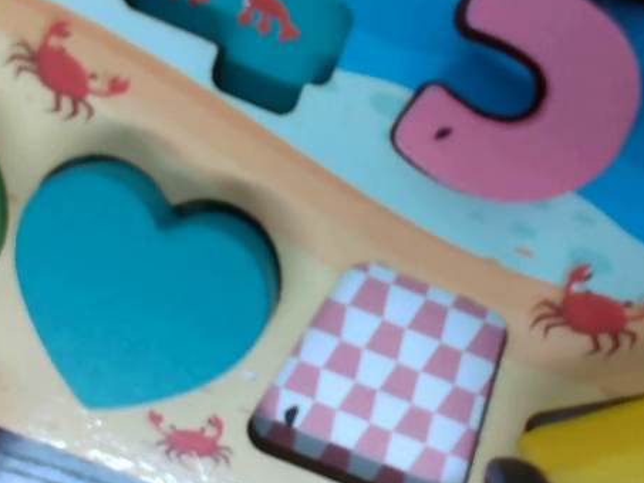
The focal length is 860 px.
Looking at this photo, what's the depth of the spot at (475, 44), in cm?
It's about 8.7 cm away.

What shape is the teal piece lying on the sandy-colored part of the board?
It is shaped like a heart.

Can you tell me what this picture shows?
It shows a close-up of a colorful beach-themed puzzle board with a teal heart, a curved pink piece, a checkered piece, part of a yellow piece and printed red crabs.

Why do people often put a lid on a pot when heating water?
A lid traps heat, so the water boils sooner.

Depth estimate for the teal heart at (141, 277), please. Give it in cm.
9.2 cm.

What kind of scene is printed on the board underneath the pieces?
It is a seaside scene with sand and blue water.

What's the distance to the spot at (226, 13) from the camera position, in cm?
Around 9.3 cm.

